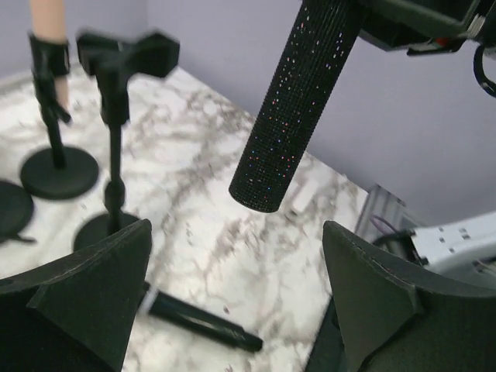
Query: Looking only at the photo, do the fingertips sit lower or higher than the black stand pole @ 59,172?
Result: Lower.
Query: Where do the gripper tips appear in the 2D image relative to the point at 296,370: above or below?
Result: Above.
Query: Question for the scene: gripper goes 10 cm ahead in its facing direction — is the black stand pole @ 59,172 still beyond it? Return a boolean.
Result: True
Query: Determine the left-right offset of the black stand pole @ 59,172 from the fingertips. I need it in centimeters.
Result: Left 29.8 cm.
